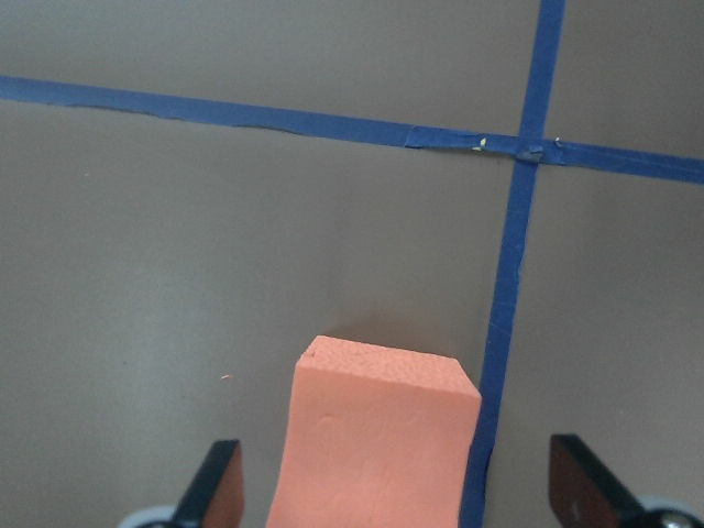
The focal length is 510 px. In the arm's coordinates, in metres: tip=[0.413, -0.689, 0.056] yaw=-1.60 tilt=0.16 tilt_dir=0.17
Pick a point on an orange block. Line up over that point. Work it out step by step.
Orange block: pixel (382, 418)
Spot straight below the gripper: (392, 449)
Gap right in the image ≈ -0.002 m
Gap up in the image ≈ 0.011 m
Image right, in the arm's axes = (cos(yaw), sin(yaw)) = (cos(-1.60), sin(-1.60)) = (-0.029, -1.000)
Image up, in the arm's axes = (-sin(yaw), cos(yaw)) = (1.000, -0.029)
Move = gap right × image right + gap up × image up = -0.002 × (-0.029, -1.000) + 0.011 × (1.000, -0.029) = (0.011, 0.002) m
Goal = tip + move = (0.413, -0.689) + (0.011, 0.002) = (0.424, -0.687) m
Length of the move = √(0.011² + 0.002²) = 0.011 m
Already lined up (within 0.02 m)? 0.011 < 0.02, so yes
